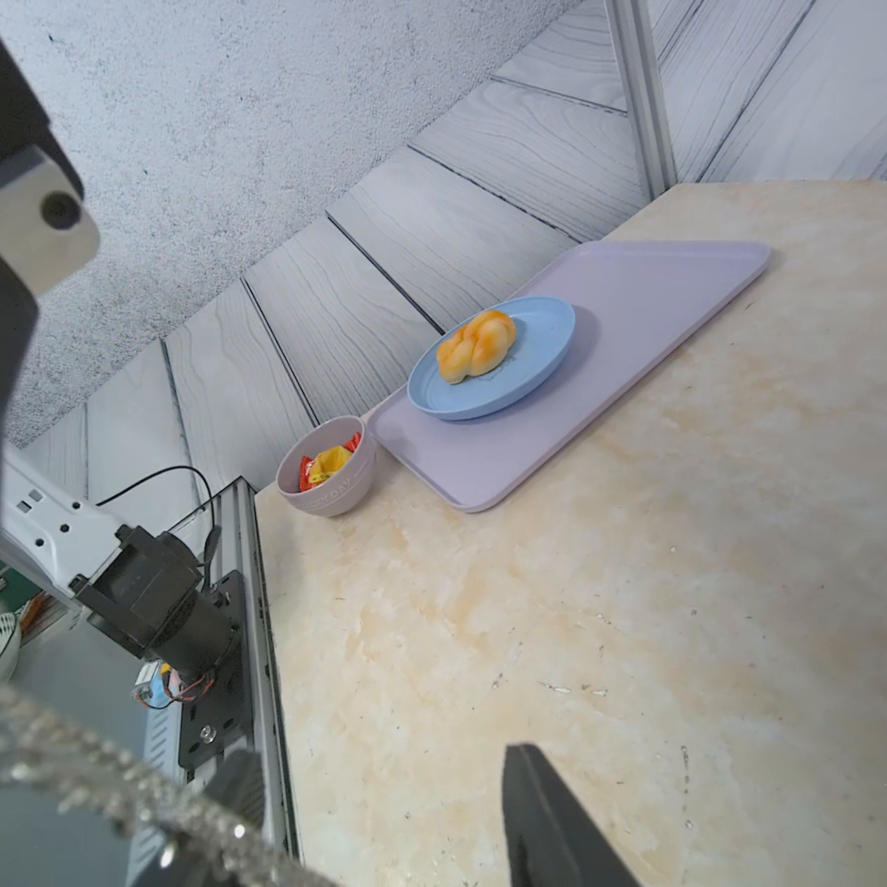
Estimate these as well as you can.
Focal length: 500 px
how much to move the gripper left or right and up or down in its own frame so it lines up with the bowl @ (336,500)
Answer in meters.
To line the gripper up with the bowl @ (336,500) in its own frame, it should move 0.048m to the left and 0.165m down.

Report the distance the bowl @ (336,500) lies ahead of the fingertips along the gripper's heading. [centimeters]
The approach-axis offset between the TCP and the bowl @ (336,500) is 38.0cm.

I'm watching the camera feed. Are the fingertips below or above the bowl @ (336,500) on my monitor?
The fingertips appear below the bowl @ (336,500) in the shot.

